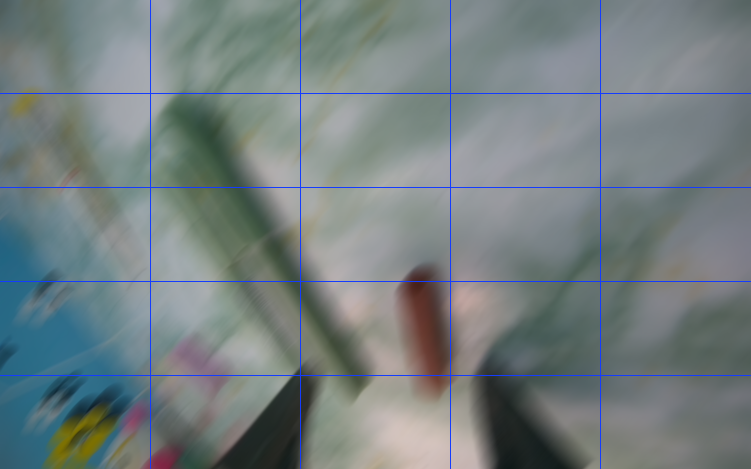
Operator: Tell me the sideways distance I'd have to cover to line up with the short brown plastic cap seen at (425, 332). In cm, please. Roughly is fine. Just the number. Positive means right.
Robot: 1
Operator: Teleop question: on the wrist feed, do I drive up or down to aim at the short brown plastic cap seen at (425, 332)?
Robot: up
